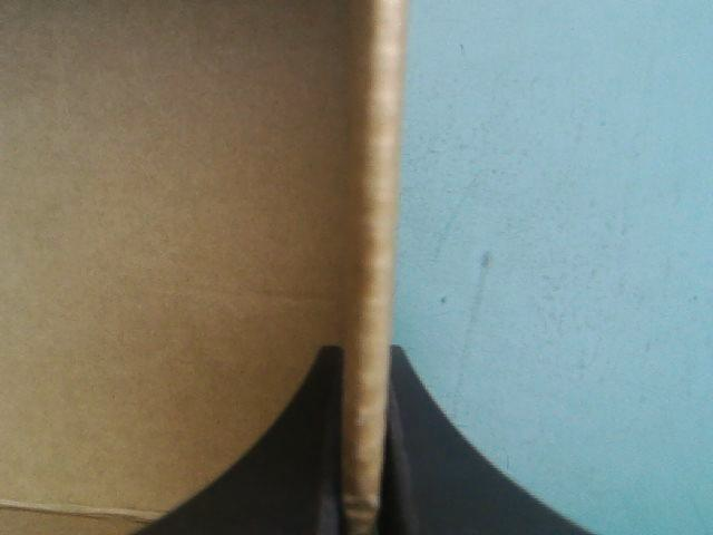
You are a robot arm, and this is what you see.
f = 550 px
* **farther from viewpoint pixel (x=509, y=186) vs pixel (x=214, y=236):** pixel (x=509, y=186)
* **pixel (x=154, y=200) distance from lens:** 6.3 inches
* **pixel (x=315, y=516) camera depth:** 2.5 inches
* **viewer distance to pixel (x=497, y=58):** 14.5 inches
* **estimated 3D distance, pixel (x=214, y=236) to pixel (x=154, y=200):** 0.8 inches
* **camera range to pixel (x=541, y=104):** 14.3 inches
